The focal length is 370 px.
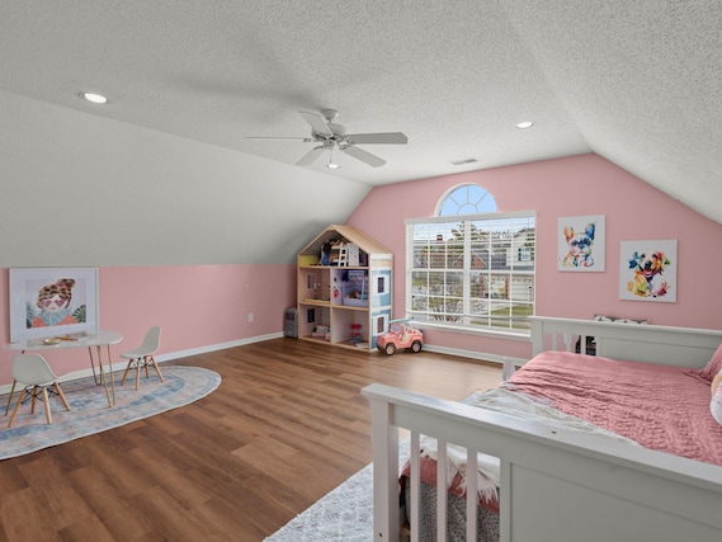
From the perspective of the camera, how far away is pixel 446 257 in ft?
16.0

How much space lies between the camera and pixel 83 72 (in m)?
2.18

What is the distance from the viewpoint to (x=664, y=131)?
5.42 ft

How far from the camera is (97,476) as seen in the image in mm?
2176

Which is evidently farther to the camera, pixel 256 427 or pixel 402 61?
pixel 256 427

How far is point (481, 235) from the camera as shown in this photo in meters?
4.57

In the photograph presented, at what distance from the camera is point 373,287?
4974mm

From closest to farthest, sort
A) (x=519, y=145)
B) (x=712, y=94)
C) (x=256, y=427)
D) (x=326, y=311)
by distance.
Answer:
(x=712, y=94)
(x=256, y=427)
(x=519, y=145)
(x=326, y=311)

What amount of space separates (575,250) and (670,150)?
2088 millimetres

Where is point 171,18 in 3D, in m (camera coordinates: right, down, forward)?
(-0.84, -1.12, 1.67)

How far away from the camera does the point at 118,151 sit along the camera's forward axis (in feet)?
10.3

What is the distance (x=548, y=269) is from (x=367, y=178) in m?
2.48

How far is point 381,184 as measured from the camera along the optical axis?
5.29 m

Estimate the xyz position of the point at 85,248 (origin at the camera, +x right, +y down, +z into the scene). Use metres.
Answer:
(-2.76, -0.23, 3.81)

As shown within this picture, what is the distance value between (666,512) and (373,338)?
4.24m

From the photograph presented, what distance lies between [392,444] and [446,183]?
400 centimetres

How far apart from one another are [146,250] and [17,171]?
1463 millimetres

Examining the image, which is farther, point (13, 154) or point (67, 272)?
point (67, 272)

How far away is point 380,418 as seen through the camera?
47.5 inches

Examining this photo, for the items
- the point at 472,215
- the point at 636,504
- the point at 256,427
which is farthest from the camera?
the point at 472,215

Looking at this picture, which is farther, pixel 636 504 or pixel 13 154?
pixel 13 154

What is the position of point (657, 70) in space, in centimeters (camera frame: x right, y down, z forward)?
(93, -63, 112)

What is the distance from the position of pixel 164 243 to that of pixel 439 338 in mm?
3537
